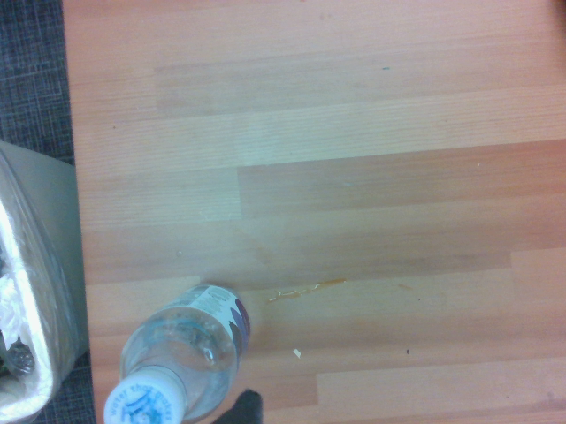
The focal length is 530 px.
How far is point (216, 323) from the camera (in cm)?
32.0
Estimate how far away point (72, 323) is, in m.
0.60
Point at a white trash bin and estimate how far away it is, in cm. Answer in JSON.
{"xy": [42, 282], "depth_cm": 55.0}
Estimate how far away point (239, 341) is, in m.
0.35
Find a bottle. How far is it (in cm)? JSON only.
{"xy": [179, 361], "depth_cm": 27.3}
